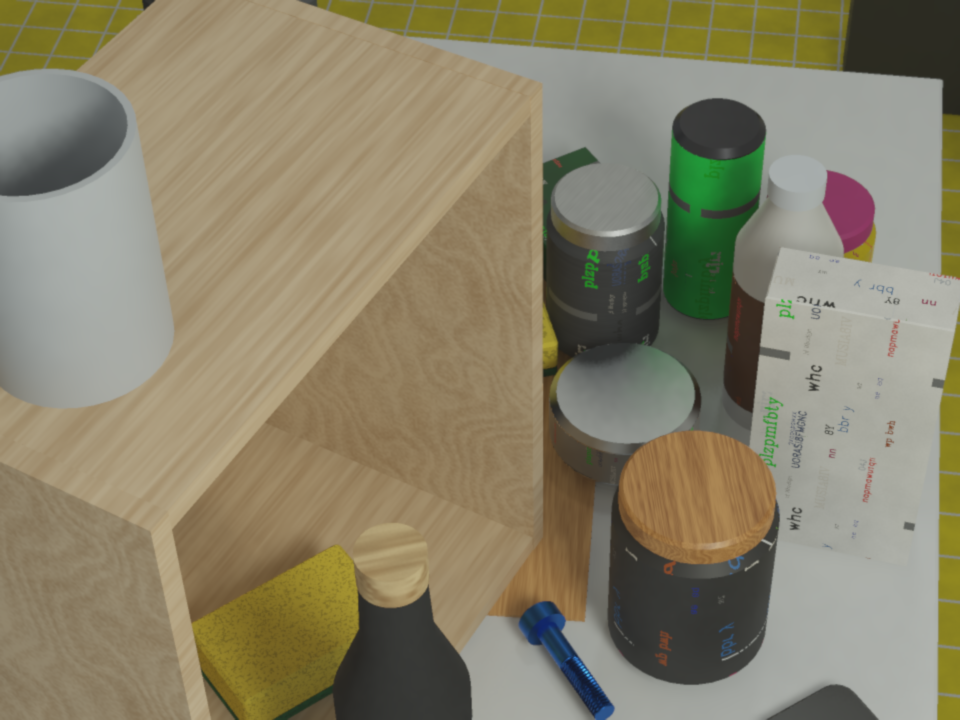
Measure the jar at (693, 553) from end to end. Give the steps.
Actual size ≈ 13.1 cm
Edge pixels: (688, 684), (698, 431)
Size in pixels = √((698 − 688)² + (684 − 431)²) = 253 px
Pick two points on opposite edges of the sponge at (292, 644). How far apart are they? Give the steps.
Actual size ≈ 6.5 cm
Edge pixels: (260, 586), (321, 698)
Size in pixels = √((321 − 260)² + (698 − 586)²) = 128 px
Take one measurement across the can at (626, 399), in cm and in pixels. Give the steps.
Actual size ≈ 8.7 cm
Edge pixels: (555, 448), (681, 362)
Size in pixels = √((681 − 555)² + (448 − 362)²) = 153 px
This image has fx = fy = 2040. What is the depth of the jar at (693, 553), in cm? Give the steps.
Distance from the camera = focal length × actual size ÷ size in pixels = 2040 × 13.1 ÷ 253 = 105.6 cm
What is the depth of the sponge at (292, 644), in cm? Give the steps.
Distance from the camera = focal length × actual size ÷ size in pixels = 2040 × 6.5 ÷ 128 = 103.6 cm
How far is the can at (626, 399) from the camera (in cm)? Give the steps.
Distance from the camera = focal length × actual size ÷ size in pixels = 2040 × 8.7 ÷ 153 = 116.0 cm
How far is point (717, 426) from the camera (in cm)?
117.0
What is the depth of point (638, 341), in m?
1.191
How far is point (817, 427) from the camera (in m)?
1.040
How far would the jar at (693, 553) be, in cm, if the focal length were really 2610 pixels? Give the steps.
Distance from the camera = focal length × actual size ÷ size in pixels = 2610 × 13.1 ÷ 253 = 135.1 cm
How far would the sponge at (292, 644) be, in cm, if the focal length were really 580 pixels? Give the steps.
Distance from the camera = focal length × actual size ÷ size in pixels = 580 × 6.5 ÷ 128 = 29.5 cm
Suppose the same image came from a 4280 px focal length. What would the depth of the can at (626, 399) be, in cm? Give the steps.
Distance from the camera = focal length × actual size ÷ size in pixels = 4280 × 8.7 ÷ 153 = 243.4 cm
